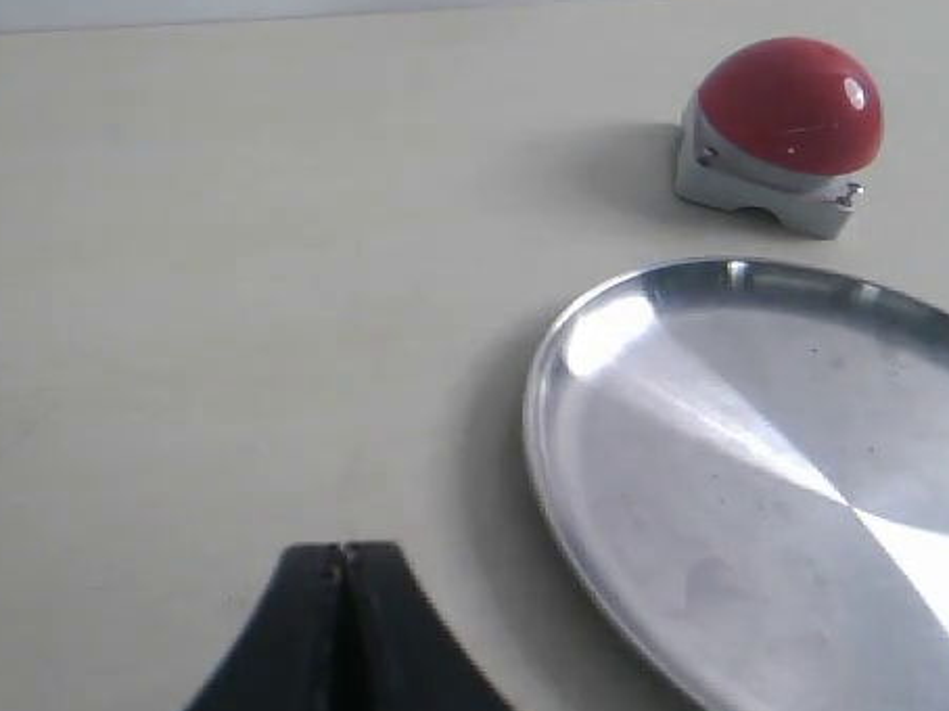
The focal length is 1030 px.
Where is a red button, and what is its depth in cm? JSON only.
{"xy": [793, 103], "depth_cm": 51.0}
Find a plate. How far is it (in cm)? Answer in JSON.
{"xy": [766, 442], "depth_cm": 41.3}
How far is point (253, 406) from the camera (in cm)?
39.5
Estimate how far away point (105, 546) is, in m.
0.341
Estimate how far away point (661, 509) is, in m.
0.380
